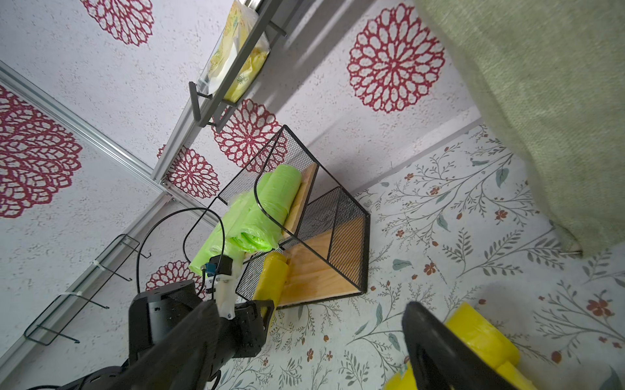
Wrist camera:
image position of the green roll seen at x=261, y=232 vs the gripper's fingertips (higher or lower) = Higher.
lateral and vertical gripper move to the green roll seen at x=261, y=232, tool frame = 7 centimetres left / 9 centimetres down.
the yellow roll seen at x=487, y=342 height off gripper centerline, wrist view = 10 centimetres down.
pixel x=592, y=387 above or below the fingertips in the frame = Below.
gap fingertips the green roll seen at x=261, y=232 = 22 centimetres.
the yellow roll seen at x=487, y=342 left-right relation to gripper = Right.
